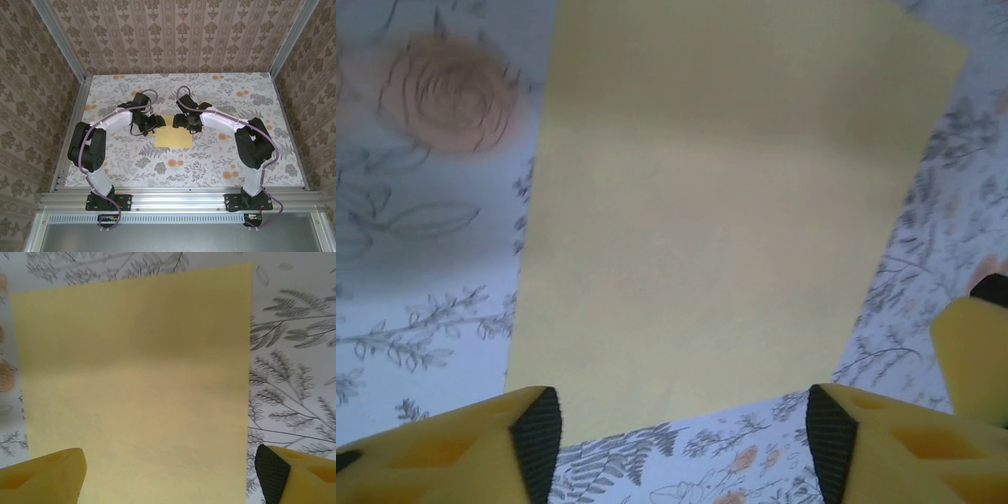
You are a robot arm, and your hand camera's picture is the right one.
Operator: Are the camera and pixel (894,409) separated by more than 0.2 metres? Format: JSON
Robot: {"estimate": false}
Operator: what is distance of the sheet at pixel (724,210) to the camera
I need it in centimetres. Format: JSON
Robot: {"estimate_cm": 15.4}
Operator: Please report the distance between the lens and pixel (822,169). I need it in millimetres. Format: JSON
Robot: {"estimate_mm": 174}
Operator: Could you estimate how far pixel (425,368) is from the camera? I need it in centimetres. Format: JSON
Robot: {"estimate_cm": 11.8}
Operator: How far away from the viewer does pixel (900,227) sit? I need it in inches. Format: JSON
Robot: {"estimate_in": 8.8}
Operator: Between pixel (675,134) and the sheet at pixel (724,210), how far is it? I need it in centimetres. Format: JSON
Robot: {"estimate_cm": 3.7}
